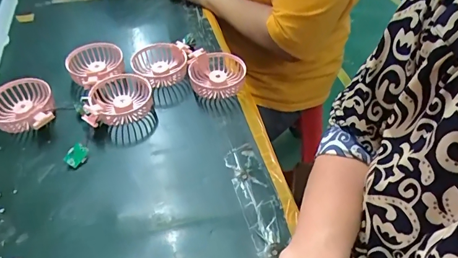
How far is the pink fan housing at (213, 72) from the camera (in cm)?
60.5
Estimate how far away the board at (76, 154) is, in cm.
50.1
